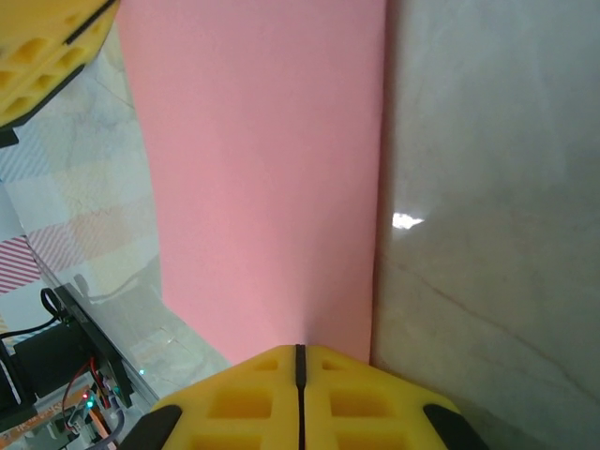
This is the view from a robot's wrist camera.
Query: depth check: the point at [15, 91] vs the point at [380, 294], which is farther
Result: The point at [15, 91].
Query: Hey, which is nearer the camera, the point at [58, 295] or the point at [388, 315]?
Result: The point at [388, 315].
Query: How far back from the lens is the point at [276, 300]?
Result: 10.0 centimetres.
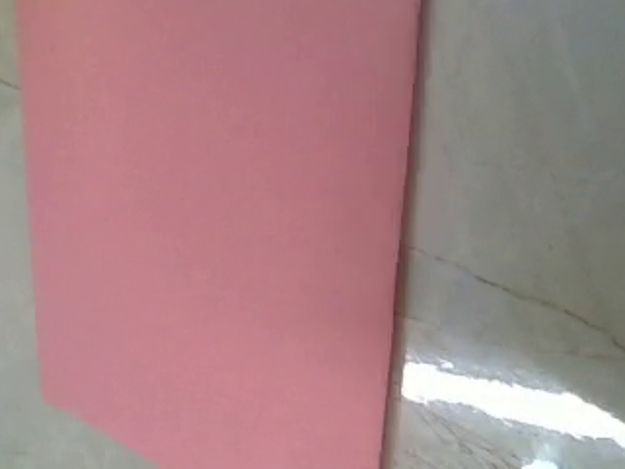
Query: How far back from the lens is the point at [588, 18]?
Result: 10.3 centimetres.
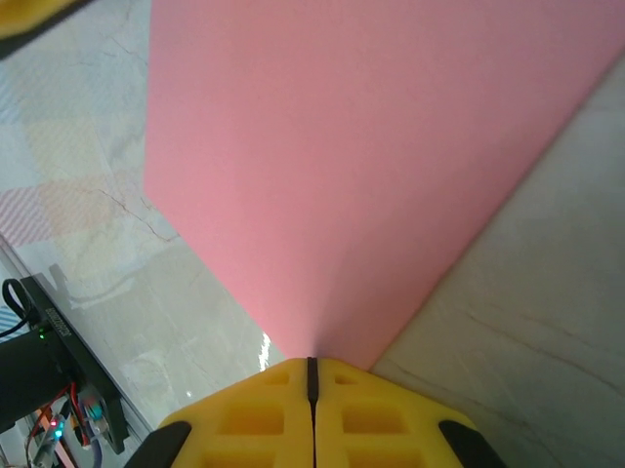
Query: How far back from the lens is the point at [230, 203]?
Result: 9.9 centimetres.
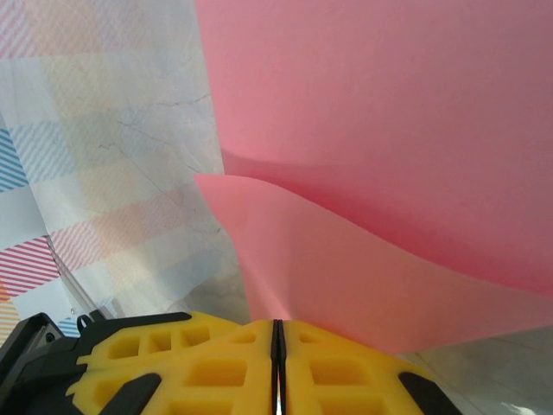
Query: How far back from the lens is the point at [288, 279]?
Result: 10.0 centimetres.
